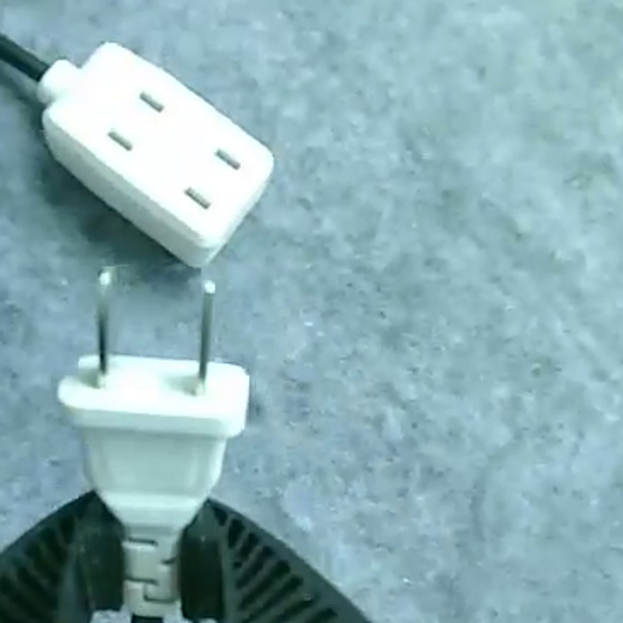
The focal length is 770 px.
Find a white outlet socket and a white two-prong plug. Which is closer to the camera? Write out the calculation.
White outlet socket: pixel (156, 152), depth ≈ 17.3 cm
White two-prong plug: pixel (156, 413), depth ≈ 11.0 cm
Depths: 11.0 < 17.3
Answer: white two-prong plug
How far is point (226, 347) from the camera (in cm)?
18.8
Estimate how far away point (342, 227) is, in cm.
19.5
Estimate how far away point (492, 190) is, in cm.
20.1
